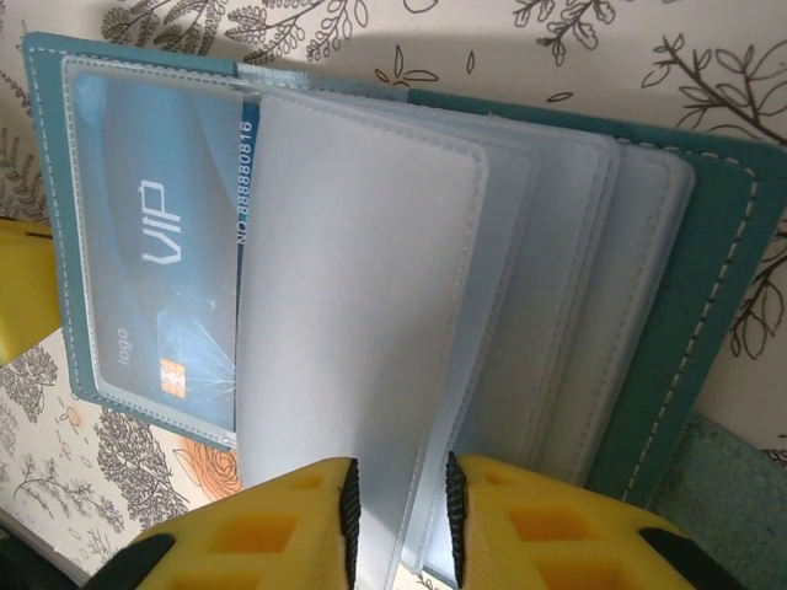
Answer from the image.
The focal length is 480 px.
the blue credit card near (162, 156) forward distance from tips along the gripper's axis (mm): 42
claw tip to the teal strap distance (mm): 54
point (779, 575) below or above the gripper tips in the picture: below
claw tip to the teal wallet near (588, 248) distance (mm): 55
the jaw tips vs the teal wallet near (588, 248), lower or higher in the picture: lower
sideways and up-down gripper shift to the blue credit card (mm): left: 54, then up: 54
